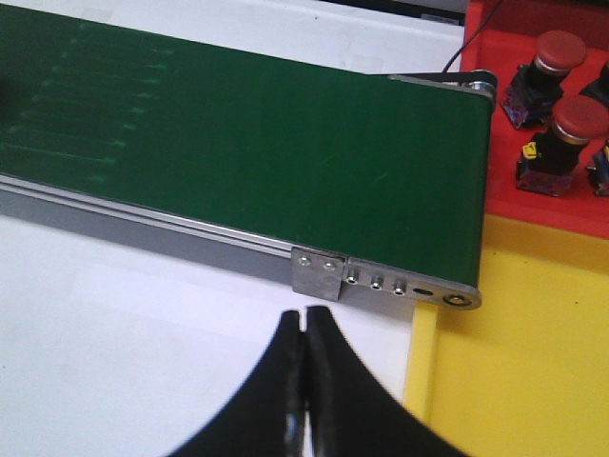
Input: Should the end effector go left or right so it's aligned with the red button seen at 561,49? Tell me briefly.
Output: For the red button seen at 561,49, it's right.
Input: In the gripper's frame of reference, is the red button seen at 561,49 up or down from the jaws' axis, and how much? Roughly is fine. Tell me briefly.
Output: 6 centimetres up in the wrist view.
Input: How far in front of the end effector tip, along its axis, is the red button seen at 561,49? Roughly is fine. Tell me briefly.
Output: Approx. 28 centimetres.
